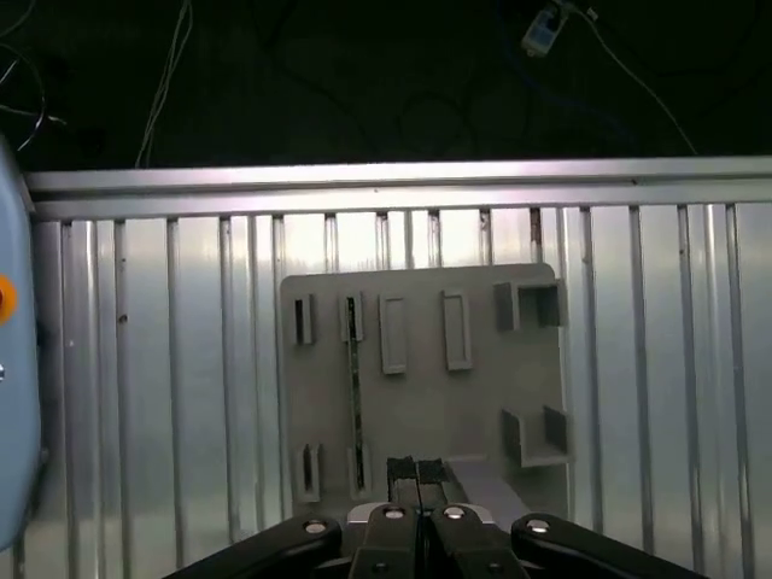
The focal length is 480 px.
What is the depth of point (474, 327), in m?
0.36
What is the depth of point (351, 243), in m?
0.37
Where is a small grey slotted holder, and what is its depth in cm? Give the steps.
Pixel: (456, 349)
Edge pixels: (285, 399), (561, 388)
Span in the image = sqrt((561 - 285)^2 + (399 - 388)^2) = 276 px
Physical span: about 20.8 cm
Distance = focal length * physical span / span in the image = 480 * 20.8 / 276 = 36.2 cm
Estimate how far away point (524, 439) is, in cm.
32.0
